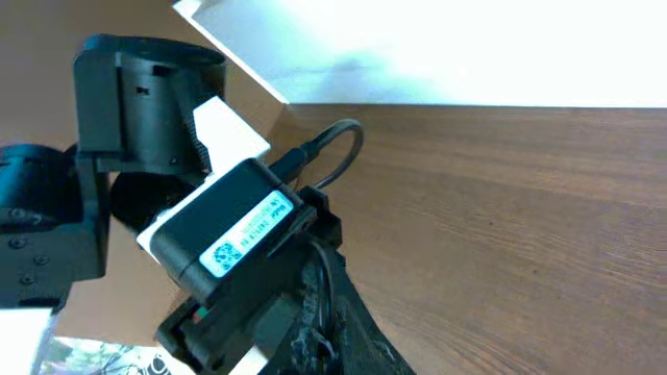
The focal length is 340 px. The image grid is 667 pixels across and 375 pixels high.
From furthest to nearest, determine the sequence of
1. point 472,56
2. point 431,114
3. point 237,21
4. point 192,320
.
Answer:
point 237,21, point 431,114, point 472,56, point 192,320

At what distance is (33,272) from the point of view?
6.53 inches

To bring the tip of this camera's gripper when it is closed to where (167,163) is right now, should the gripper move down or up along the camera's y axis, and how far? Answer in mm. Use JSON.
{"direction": "up", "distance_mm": 47}

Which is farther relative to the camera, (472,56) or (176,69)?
(472,56)

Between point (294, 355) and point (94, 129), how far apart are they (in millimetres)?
161

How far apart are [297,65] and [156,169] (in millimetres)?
727

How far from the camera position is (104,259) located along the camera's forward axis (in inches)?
7.09

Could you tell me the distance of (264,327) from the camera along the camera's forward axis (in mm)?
144

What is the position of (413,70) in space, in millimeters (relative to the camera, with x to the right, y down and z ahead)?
(157, -222, 643)

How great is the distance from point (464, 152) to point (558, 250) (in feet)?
0.74

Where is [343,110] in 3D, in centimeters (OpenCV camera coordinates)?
(3.4, -20.0, 89.2)

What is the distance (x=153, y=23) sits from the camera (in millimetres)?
813

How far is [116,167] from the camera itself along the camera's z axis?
0.569 feet

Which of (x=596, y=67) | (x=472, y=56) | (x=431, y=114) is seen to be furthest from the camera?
(x=431, y=114)

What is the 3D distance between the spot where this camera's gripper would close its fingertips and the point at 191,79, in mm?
127

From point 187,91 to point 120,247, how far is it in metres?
0.86

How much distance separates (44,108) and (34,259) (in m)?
0.74

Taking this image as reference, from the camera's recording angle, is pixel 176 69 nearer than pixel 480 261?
Yes

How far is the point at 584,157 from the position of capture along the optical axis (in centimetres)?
48.4

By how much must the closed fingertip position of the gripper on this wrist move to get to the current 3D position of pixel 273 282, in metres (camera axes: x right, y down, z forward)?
(-0.024, 0.005, 0.046)

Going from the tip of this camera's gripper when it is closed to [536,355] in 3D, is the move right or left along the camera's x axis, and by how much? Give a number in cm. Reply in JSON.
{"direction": "right", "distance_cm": 25.4}

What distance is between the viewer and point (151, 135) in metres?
0.17

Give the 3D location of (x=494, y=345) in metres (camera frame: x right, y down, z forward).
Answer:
(0.217, 0.210, 0.445)

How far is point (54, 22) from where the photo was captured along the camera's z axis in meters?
0.69

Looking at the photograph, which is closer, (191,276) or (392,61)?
(191,276)

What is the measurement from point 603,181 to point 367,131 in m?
0.46

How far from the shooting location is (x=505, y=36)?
474 millimetres
